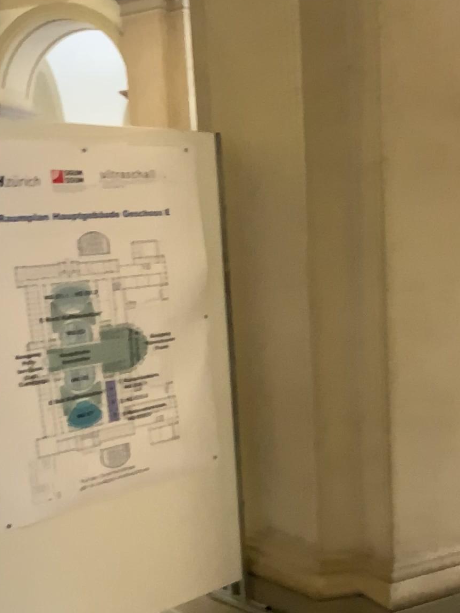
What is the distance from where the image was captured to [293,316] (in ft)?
10.8

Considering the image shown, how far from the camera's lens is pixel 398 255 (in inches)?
124

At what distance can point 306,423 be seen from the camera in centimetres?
331

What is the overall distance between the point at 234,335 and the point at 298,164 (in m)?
0.79

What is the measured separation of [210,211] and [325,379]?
0.79m

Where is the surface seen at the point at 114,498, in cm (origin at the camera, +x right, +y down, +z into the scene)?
(-41, 69, 306)

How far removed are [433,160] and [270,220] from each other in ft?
2.16

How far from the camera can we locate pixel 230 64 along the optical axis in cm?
344

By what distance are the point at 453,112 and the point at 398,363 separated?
945 millimetres

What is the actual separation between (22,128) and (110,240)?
1.51 ft

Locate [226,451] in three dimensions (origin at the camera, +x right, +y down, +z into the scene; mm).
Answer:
(-16, 594, 3486)

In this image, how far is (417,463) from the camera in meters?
3.20

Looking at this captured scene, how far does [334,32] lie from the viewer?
3.14 metres

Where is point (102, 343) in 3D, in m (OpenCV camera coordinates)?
(-0.44, 0.13, 3.01)

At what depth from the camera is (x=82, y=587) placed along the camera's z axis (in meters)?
2.99

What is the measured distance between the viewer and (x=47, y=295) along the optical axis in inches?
113

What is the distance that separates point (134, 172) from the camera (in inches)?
121
